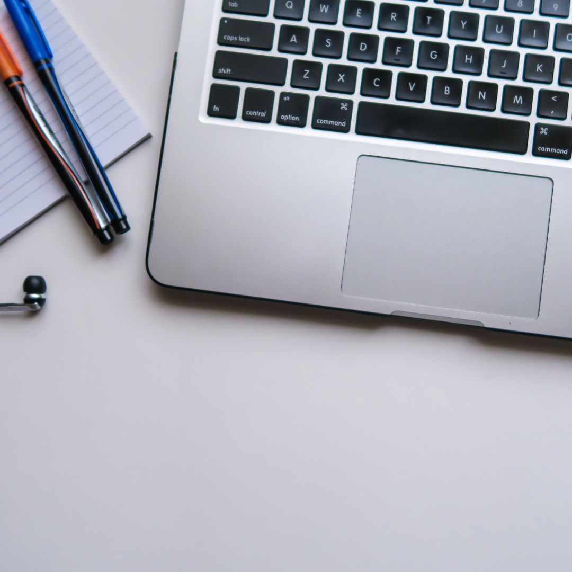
Input: please estimate depth for the shift key at (250, 67)
A) 91.6cm
B) 32.9cm
C) 19.8cm
D) 54.9cm
Output: B)
Input: Tell me how far into the scene the black keyboard key at (441, 127) sits, measured from the camera.
A) 33.2cm
B) 70.0cm
C) 7.5cm
D) 15.7cm
Output: A)
Input: How much length does the caps lock key at (246, 34) have?
A) 0.7cm
B) 1.4cm
C) 3.0cm
Output: C)
Input: Distance between the caps lock key at (246, 34) and the shift key at (250, 67) please
[cm]
Output: 1.9cm.
Input: What is the depth value of the caps lock key at (246, 34)?
A) 126.4cm
B) 33.1cm
C) 64.6cm
Output: B)
Input: how long the black keyboard key at (441, 127) is?
A) 9.3cm
B) 5.9cm
Output: A)
